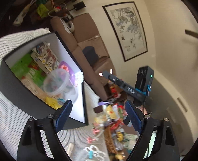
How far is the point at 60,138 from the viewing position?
184 mm

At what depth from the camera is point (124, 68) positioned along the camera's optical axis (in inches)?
91.17

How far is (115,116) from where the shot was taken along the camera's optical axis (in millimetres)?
609

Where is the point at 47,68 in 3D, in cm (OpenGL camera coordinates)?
(-19.9, 4.5, -25.0)

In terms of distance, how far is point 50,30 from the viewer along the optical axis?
705mm

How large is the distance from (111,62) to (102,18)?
1137 mm

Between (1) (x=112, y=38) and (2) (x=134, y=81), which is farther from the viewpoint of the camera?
(2) (x=134, y=81)

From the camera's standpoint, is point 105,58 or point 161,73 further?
point 161,73

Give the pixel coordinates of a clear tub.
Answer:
(58, 82)

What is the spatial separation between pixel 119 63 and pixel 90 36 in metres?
1.20

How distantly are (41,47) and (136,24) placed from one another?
2254 mm

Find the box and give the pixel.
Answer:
(31, 101)

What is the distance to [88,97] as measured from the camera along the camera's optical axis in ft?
2.18

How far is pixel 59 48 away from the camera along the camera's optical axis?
328mm

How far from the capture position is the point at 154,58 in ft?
7.52

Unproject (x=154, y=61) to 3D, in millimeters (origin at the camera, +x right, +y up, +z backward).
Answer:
(2235, 717, -2391)

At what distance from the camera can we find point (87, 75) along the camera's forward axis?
1196mm

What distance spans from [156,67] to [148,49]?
1.05m
